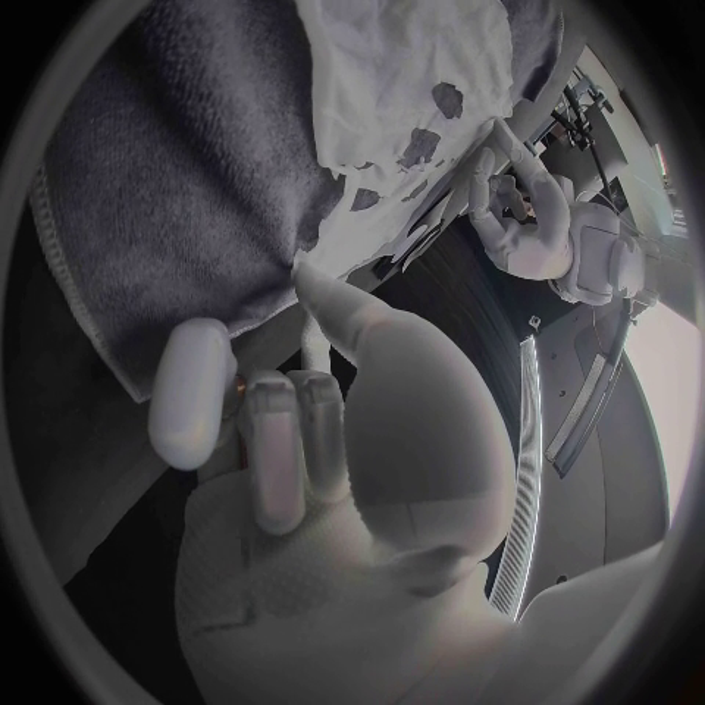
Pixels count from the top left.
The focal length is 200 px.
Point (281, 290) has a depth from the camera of 13.9cm.
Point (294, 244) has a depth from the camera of 10.8cm.
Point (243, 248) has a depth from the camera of 8.0cm.
